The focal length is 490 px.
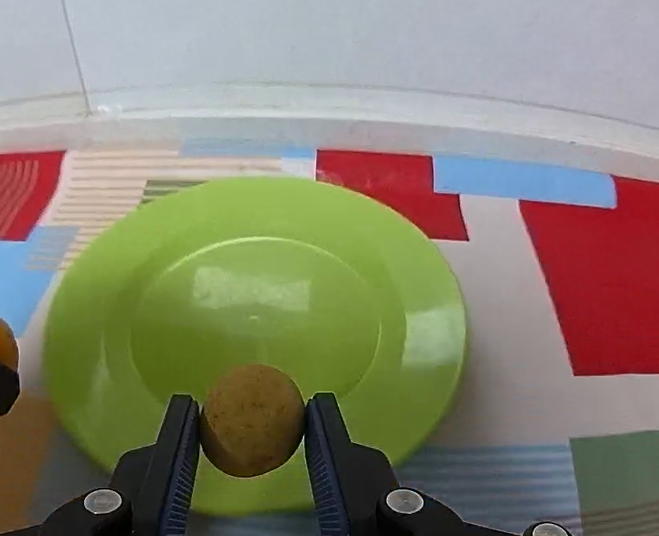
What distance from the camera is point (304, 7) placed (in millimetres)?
304

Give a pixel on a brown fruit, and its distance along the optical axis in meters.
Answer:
[253,420], 0.109 meters

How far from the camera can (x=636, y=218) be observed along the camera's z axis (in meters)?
0.339

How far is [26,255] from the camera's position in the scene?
0.965ft

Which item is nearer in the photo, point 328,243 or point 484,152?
point 328,243

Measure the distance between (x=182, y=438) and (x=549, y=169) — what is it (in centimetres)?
35.0

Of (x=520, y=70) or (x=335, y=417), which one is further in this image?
(x=520, y=70)

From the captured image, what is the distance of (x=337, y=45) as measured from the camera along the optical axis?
1.063 feet

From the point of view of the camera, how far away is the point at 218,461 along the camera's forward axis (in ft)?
0.362

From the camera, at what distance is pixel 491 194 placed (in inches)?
13.79

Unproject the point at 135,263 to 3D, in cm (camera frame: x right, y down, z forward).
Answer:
(-11.2, -0.3, 27.2)

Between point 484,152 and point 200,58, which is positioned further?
point 484,152

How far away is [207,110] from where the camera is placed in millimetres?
356

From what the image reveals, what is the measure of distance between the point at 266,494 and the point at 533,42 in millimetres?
333

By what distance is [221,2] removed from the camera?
0.984 feet

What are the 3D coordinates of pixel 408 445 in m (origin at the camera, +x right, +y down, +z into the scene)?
(0.035, 0.073, 0.195)

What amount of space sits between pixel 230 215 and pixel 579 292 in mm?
229

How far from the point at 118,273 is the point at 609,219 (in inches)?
13.78
